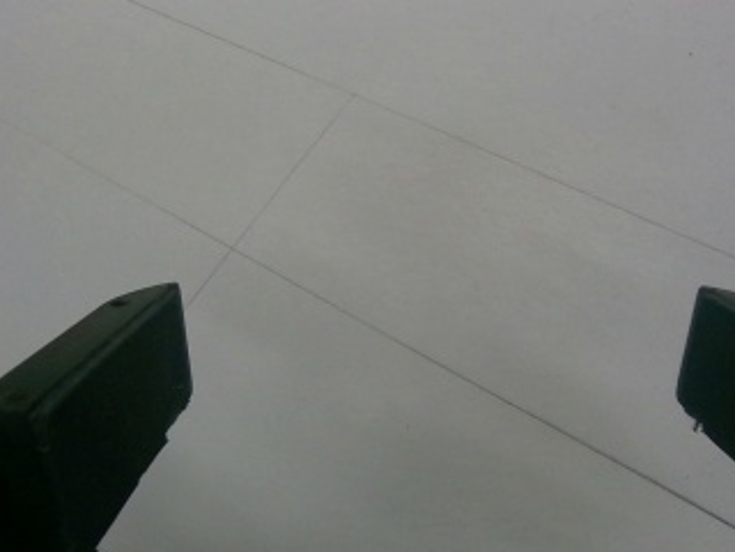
**Question:** Give the depth of pixel (x=715, y=263) relative to the camera. (in centimeters) Roughly is fine.
**Answer:** I'd estimate 19 cm.

**Question:** I want to know how far pixel (x=432, y=247) is from the camera. (in centimeters) Roughly is fine.
**Answer:** It's roughly 20 cm from the lens.

**Question:** Roughly how far is pixel (x=584, y=343) from pixel (x=409, y=343) in the actual scene? (in centimeters) Roughly is fine.
**Answer:** Roughly 6 cm in a straight line.

**Question:** Give me the range from the camera to pixel (x=196, y=405). (in centimeters) Roughly is fine.
**Answer:** Roughly 18 cm from the viewpoint.

**Question:** How far from pixel (x=196, y=405) is pixel (x=715, y=263)? (in centimeters) Roughly is fine.
**Answer:** The distance is about 20 cm.

